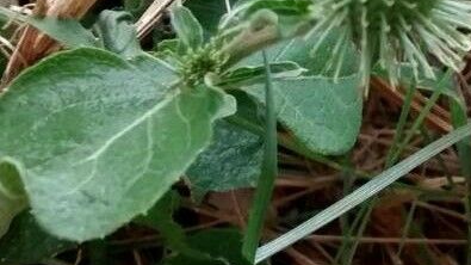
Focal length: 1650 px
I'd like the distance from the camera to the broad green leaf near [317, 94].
23.7 cm
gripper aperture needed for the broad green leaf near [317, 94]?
1.3 cm
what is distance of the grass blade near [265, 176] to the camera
22.0 cm
